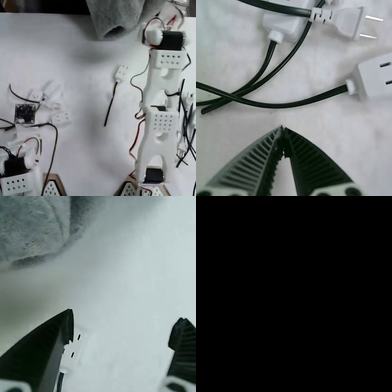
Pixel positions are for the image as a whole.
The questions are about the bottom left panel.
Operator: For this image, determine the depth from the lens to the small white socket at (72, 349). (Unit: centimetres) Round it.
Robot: 29
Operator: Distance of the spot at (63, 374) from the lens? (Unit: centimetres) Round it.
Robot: 28
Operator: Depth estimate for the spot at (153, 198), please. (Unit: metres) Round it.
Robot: 0.32
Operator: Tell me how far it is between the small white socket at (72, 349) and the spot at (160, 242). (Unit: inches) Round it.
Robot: 7
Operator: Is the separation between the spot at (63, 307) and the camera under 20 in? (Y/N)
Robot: Y
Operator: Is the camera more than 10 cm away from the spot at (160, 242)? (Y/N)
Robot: Y
